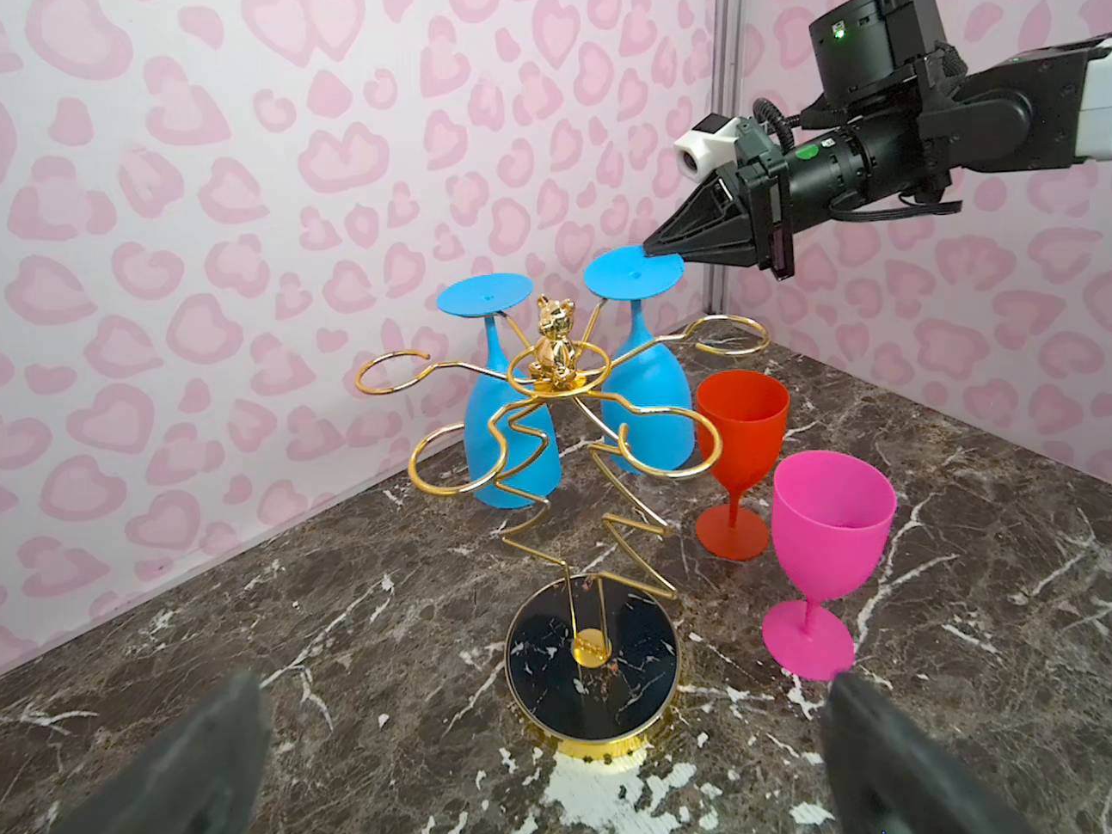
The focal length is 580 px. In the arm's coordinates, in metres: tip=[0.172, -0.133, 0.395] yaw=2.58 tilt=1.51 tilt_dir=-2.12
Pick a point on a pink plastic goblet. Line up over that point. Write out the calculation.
Pink plastic goblet: at (831, 491)
Going straight down, the gripper lands: below the picture
Error right in the picture ≈ 0.221 m
Error up in the picture ≈ 0.306 m
Picture right, in the arm's axes = (cos(yaw), sin(yaw)) = (cos(2.58), sin(2.58)) = (-0.846, 0.533)
Picture up, in the arm's axes = (-sin(yaw), cos(yaw)) = (-0.533, -0.846)
Move = error right × picture right + error up × picture up = 0.221 × (-0.846, 0.533) + 0.306 × (-0.533, -0.846) = (-0.350, -0.141) m
Target = tip + move = (0.172, -0.133) + (-0.350, -0.141) = (-0.178, -0.274) m
Length of the move = √((-0.350)² + (-0.141)²) = 0.377 m
Lined up before the move (within 0.02 m)? 0.377 ≥ 0.02, so no
